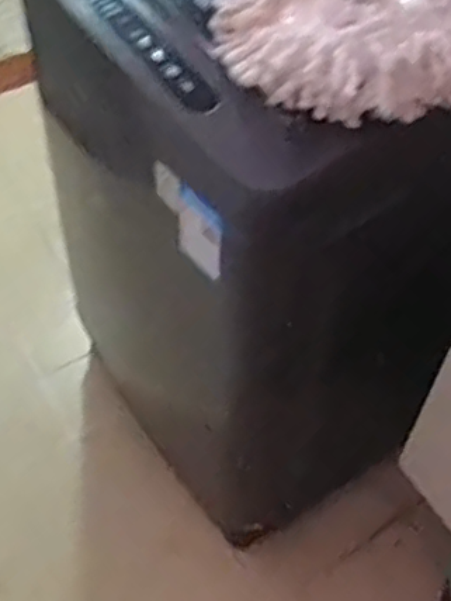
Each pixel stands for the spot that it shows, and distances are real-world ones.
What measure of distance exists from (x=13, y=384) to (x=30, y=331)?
0.112 meters

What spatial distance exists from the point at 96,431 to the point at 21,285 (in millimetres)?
405

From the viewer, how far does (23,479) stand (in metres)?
1.454

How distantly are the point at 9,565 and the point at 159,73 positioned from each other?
2.861ft

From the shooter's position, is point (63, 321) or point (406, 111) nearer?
point (406, 111)

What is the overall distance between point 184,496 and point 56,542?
0.720 feet

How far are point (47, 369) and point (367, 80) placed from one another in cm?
109.9

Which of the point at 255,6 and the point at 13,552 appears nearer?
the point at 255,6

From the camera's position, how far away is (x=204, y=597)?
1.319 meters

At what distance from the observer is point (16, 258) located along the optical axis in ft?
5.490

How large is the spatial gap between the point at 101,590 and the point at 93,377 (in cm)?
34.8

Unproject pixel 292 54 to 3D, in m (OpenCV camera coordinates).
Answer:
(0.059, -0.215, 0.668)

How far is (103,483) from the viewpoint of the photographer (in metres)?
1.380

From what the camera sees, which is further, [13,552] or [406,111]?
[13,552]

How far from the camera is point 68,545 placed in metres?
1.334

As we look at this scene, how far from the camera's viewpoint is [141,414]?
4.483ft

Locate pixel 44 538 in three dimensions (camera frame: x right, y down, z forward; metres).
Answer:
(-0.297, 0.385, 1.339)

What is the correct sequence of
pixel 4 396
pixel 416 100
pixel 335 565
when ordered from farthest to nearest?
pixel 4 396 → pixel 335 565 → pixel 416 100

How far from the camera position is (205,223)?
0.787 m

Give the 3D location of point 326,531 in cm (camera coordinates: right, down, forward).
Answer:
(16.2, 36.5, 130.0)

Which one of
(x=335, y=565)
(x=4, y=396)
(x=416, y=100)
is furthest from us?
(x=4, y=396)

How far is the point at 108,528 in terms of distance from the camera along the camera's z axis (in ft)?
4.451

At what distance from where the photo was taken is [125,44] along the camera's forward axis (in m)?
0.794
